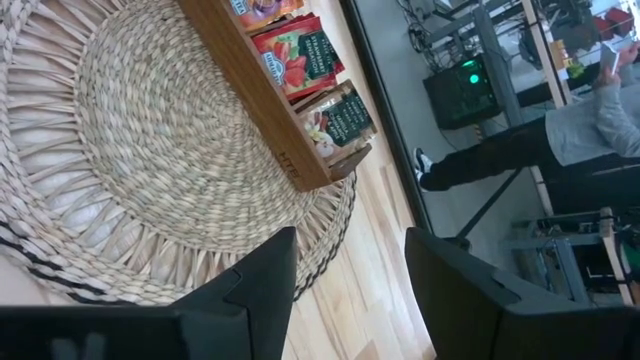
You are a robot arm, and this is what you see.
nearest to cam (the spot at column 225, row 70|the spot at column 106, row 176) - The spot at column 106, row 176
the tray depth value - 32 centimeters
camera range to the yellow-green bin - Not visible
